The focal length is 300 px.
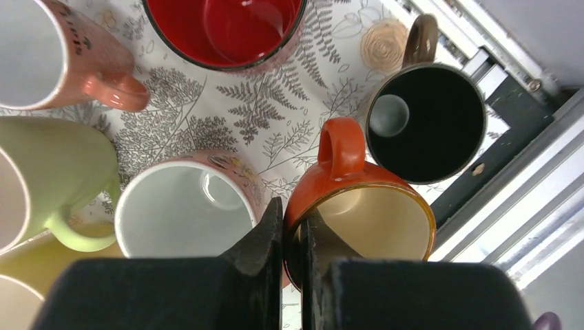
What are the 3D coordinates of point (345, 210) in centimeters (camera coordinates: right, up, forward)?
(2.7, -2.2, 15.7)

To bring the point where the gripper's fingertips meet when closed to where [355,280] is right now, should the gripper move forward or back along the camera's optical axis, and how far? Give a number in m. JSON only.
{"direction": "back", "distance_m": 0.117}

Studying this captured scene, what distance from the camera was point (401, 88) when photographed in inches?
8.55

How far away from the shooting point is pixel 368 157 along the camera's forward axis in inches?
10.12

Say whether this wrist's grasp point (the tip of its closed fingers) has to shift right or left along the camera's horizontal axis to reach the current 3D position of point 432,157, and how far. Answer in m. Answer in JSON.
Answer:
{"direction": "right", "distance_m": 0.091}

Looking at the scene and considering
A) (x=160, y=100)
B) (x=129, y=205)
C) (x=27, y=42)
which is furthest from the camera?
(x=160, y=100)

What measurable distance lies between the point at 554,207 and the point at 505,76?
0.124 metres

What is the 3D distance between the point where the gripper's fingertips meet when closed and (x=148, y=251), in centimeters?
10.0

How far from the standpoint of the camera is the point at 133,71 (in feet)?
0.809

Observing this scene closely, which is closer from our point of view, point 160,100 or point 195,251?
point 195,251

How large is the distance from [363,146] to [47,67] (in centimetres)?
23.7

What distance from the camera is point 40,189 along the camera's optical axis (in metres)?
0.173

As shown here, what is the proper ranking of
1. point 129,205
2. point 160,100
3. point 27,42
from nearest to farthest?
point 129,205 → point 27,42 → point 160,100

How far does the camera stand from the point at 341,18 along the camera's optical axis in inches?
9.16

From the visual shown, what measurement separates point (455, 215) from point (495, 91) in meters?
0.116

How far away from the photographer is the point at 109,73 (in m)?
0.201

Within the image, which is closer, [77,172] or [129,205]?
[129,205]

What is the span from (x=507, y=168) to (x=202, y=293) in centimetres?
31.0

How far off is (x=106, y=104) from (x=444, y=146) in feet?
0.709

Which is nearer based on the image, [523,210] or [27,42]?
[27,42]

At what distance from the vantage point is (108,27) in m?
0.240

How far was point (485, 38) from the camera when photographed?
0.902 feet

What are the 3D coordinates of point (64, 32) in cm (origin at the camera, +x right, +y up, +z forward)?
(-12.5, 7.4, 15.9)

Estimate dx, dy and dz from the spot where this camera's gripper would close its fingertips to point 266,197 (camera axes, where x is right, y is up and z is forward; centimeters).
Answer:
(-2.4, -0.8, 11.9)

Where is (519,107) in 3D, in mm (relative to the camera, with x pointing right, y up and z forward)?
(198, 54, 259)

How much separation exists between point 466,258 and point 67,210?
0.325 meters

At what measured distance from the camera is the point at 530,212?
26.2cm
